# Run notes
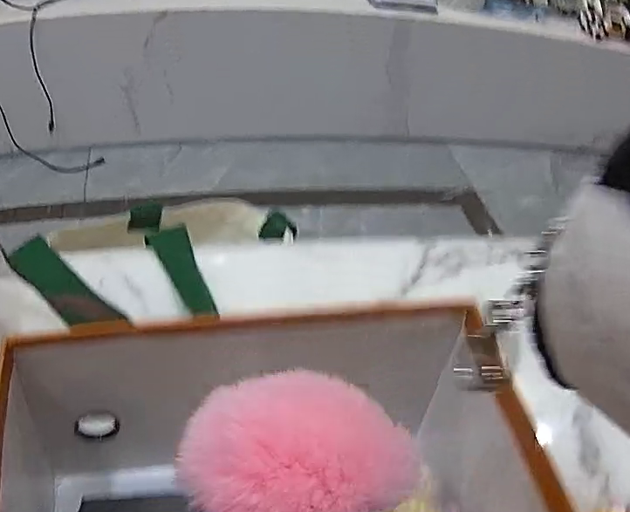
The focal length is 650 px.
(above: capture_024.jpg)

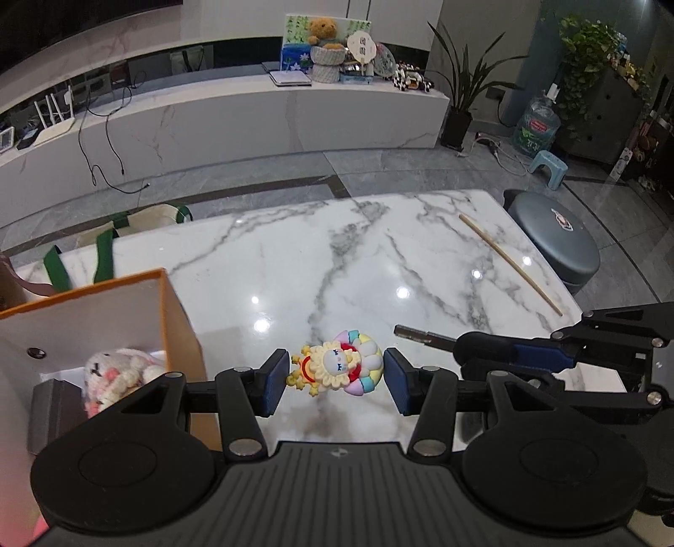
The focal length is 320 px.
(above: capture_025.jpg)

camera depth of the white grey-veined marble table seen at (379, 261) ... 0.388 meters.
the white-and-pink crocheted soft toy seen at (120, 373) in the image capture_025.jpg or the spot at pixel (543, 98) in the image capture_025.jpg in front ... The white-and-pink crocheted soft toy seen at (120, 373) in the image capture_025.jpg.
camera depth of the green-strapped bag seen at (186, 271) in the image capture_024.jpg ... 0.454 meters.
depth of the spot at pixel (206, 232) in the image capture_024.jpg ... 0.639 meters.
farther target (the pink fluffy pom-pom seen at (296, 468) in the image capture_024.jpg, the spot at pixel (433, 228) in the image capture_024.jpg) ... The spot at pixel (433, 228) in the image capture_024.jpg.
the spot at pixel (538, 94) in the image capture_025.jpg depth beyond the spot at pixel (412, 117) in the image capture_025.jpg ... 0.275 meters.
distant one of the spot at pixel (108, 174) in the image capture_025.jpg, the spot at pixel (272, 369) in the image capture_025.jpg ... The spot at pixel (108, 174) in the image capture_025.jpg.
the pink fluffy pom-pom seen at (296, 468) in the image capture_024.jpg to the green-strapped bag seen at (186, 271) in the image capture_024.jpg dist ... 0.349 meters.
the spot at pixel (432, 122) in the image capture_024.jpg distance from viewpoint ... 1.455 meters.
